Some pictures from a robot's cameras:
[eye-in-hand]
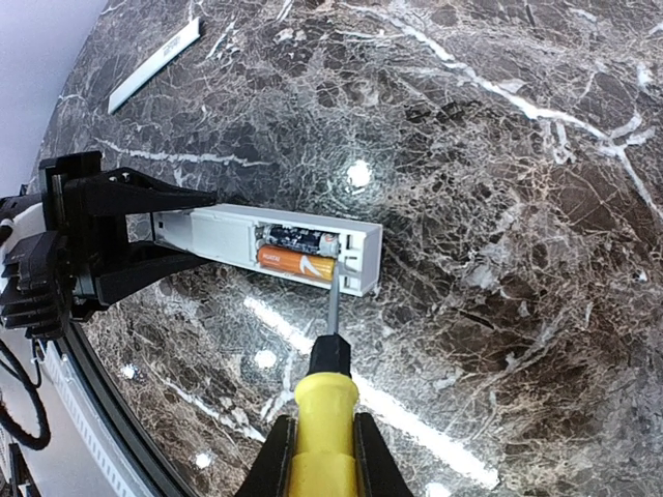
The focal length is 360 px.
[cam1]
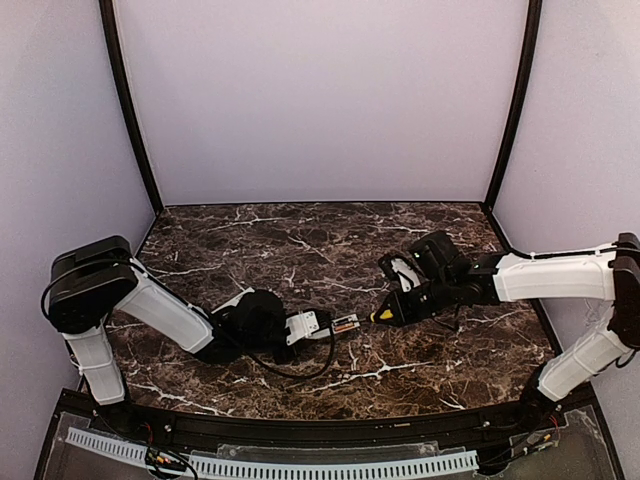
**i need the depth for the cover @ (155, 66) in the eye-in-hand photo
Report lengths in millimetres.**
288 mm

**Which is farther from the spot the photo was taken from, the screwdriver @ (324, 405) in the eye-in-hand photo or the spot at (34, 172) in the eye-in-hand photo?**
The spot at (34, 172) in the eye-in-hand photo

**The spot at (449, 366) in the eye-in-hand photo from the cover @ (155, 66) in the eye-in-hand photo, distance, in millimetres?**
347 mm

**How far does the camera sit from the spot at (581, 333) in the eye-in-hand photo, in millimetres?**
123 mm

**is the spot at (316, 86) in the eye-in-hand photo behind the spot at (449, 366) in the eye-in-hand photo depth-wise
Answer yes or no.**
Yes

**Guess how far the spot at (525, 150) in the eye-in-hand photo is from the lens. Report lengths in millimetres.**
142 mm

